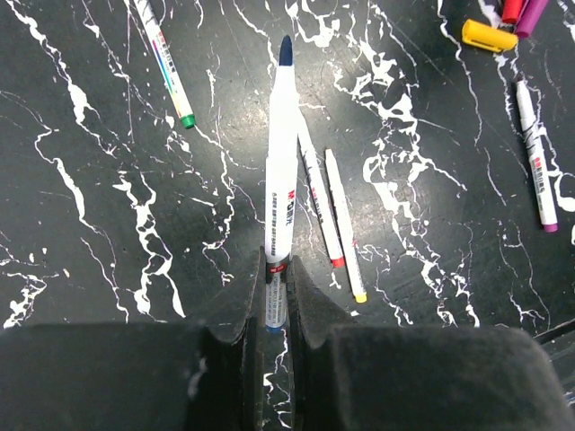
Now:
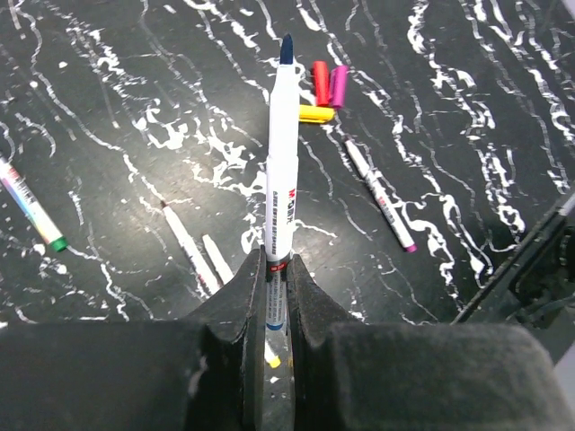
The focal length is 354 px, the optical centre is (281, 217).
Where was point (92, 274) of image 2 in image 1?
[211, 159]
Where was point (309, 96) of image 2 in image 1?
[491, 14]
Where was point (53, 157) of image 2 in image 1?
[199, 29]
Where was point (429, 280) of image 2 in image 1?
[556, 268]
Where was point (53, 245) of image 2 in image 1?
[183, 121]
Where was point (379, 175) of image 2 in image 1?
[543, 132]
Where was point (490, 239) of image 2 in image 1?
out of view
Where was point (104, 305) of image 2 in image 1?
[215, 192]
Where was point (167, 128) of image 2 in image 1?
[319, 21]
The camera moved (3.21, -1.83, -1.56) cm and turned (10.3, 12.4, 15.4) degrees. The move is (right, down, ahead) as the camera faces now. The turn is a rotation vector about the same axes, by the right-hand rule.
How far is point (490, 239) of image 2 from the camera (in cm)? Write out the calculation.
In image 1: out of view, so can't triangulate
Depth by eye: about 39.4 cm
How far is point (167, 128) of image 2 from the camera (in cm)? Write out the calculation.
In image 1: (319, 21)
Lens distortion: small
Corrected for the turn = (319, 21) rotated by (-10.3, -12.4, -15.4) degrees = (201, 102)
Parallax in x = 201 - 167 = 34 px
Pixels from centre = 201 - 281 = -80 px
Depth = (focal length * move right - pixels from centre * move ahead) / parallax = (354 * 3.21 - (-80) * (-1.56)) / 34 = (1136.34 - 124.8) / 34 = 1011.54 / 34 = 29.8 cm
